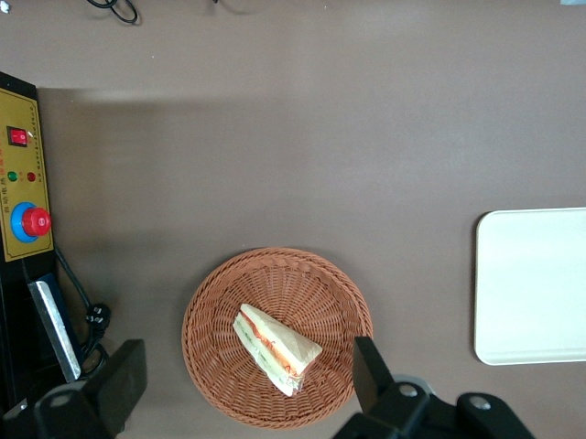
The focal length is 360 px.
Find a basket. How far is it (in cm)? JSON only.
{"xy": [221, 312], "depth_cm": 58.4}
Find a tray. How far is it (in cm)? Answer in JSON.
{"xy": [536, 284], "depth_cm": 59.7}
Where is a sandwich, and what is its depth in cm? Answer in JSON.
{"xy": [276, 347], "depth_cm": 50.1}
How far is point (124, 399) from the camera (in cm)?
12.4
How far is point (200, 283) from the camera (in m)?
0.595
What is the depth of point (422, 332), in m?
0.607
